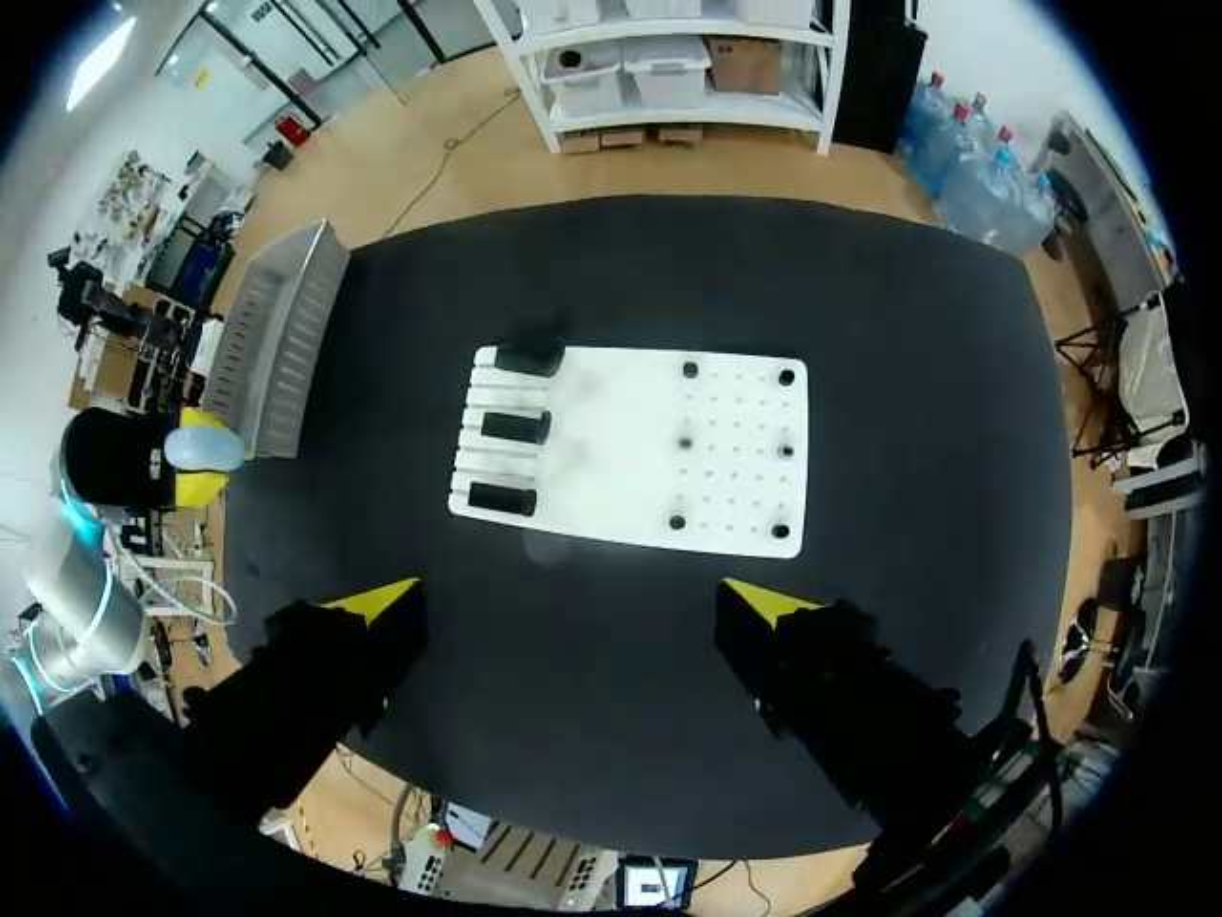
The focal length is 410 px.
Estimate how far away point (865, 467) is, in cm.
26.8
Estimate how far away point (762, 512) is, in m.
0.282
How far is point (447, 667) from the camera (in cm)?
32.6
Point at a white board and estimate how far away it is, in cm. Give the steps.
Pixel: (652, 447)
Opposite edges: (624, 542), (638, 350)
Size in pixels = sqrt((638 - 624)**2 + (542 - 350)**2) = 193 px
True size ~ 15.7 cm
Distance from the camera = focal length * true size / size in pixels = 410 * 15.7 / 193 = 33.4 cm
